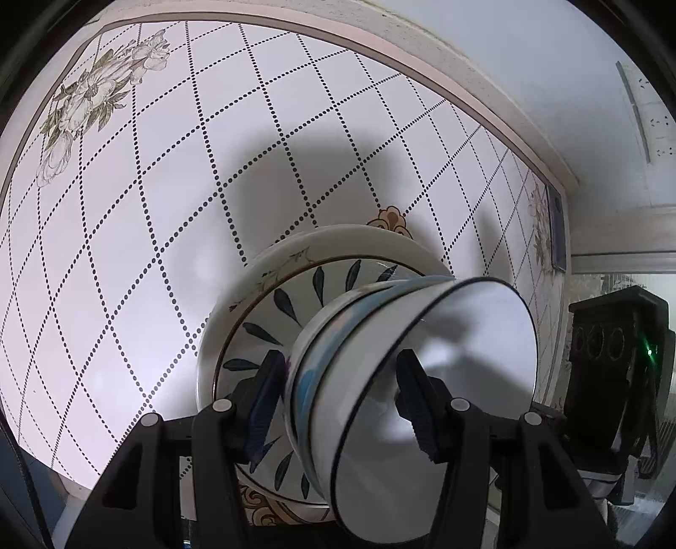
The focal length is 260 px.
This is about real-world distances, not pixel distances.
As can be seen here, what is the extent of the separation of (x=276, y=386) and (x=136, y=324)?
11.7 cm

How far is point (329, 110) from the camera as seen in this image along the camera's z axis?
0.19 meters

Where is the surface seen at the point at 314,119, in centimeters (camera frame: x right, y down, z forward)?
(-2.1, -13.9, 18.2)

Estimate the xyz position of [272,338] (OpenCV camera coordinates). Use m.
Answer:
(-0.035, 0.027, 0.131)

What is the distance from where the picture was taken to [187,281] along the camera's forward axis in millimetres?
150

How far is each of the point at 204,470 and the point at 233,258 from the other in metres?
0.14

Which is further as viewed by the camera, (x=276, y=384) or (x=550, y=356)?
(x=550, y=356)

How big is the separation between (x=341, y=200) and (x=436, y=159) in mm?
125

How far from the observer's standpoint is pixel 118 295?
12.9 cm

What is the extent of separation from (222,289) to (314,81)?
0.20m

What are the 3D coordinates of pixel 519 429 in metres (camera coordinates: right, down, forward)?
(0.060, 0.047, 0.061)

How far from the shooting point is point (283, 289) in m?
0.13

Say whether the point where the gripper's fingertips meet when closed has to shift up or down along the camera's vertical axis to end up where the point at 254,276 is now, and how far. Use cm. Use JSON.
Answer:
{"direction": "up", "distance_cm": 4.0}

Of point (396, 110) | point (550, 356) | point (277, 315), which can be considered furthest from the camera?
point (550, 356)

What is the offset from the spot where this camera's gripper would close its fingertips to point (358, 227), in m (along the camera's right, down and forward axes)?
(0.011, -0.070, 0.017)

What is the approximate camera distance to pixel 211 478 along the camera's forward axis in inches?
1.79

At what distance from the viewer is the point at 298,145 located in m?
0.18

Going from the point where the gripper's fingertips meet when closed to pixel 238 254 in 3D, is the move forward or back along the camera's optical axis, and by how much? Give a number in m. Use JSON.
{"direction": "forward", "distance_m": 0.032}

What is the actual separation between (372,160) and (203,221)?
0.474 feet

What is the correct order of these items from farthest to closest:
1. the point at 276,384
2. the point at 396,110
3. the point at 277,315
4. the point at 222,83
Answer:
the point at 396,110
the point at 222,83
the point at 277,315
the point at 276,384

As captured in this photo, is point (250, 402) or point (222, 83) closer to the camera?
point (250, 402)

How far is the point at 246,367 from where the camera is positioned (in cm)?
12.4

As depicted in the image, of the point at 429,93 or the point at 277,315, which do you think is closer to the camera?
the point at 277,315

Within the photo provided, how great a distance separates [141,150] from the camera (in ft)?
0.43

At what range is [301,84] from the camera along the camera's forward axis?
17.7cm

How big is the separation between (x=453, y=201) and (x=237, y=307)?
22.7 centimetres

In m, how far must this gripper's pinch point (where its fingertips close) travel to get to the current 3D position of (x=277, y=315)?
0.04
